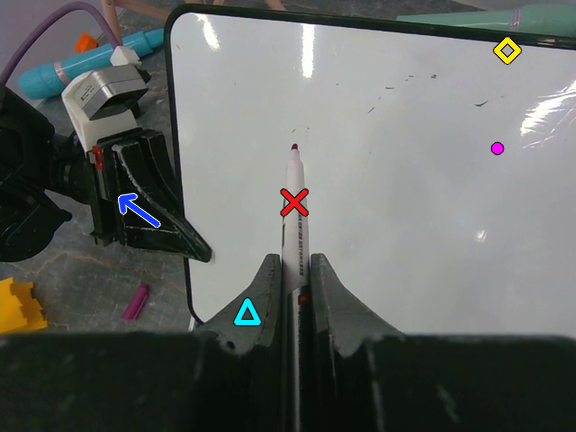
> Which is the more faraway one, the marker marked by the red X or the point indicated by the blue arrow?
the point indicated by the blue arrow
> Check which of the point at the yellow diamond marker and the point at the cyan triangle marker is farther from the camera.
the point at the yellow diamond marker
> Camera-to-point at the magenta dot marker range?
221 mm
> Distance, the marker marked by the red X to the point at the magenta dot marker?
144 mm
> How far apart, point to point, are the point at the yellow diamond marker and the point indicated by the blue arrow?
301 mm
